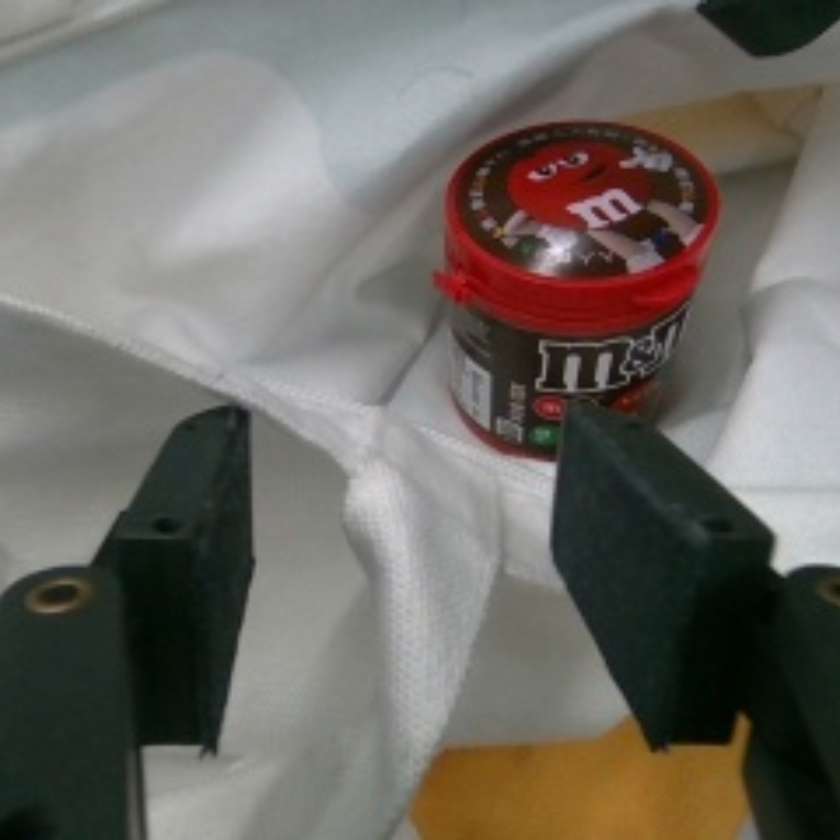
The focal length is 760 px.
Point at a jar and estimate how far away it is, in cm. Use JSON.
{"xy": [579, 292], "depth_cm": 16.8}
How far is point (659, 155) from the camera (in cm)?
18.6
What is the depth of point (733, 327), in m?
0.238
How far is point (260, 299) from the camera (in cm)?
21.5
